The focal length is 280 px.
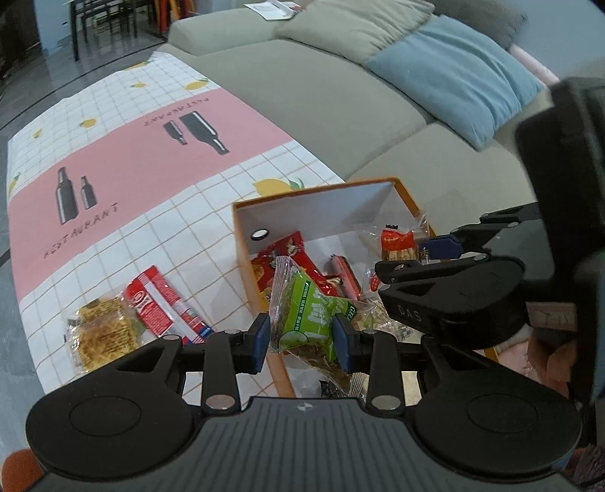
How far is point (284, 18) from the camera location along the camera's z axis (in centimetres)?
88.2

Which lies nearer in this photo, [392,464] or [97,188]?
[392,464]

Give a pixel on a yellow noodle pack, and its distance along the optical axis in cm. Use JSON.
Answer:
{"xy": [102, 333], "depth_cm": 26.6}

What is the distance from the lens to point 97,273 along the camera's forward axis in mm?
329

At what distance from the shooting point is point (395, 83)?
2.257 feet

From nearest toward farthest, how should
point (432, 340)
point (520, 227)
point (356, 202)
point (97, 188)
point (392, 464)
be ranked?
point (392, 464) → point (432, 340) → point (520, 227) → point (356, 202) → point (97, 188)

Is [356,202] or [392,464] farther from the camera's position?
[356,202]

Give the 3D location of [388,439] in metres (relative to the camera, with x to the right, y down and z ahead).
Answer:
(0.018, 0.039, 0.048)

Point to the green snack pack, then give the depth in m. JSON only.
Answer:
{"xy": [314, 322], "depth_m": 0.141}

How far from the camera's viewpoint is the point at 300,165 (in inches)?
19.15

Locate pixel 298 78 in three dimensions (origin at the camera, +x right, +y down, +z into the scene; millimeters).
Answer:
(-17, -474, 661)

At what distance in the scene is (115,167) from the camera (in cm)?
43.0

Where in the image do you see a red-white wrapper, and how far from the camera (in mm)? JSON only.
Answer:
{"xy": [163, 307], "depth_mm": 317}

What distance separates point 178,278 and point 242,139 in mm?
302

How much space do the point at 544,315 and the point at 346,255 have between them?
1.103 ft

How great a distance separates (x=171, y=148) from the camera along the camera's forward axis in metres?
0.470

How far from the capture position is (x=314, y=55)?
757 mm

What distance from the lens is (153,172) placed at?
1.425 feet

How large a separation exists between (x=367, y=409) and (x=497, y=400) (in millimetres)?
34

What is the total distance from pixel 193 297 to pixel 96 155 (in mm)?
399
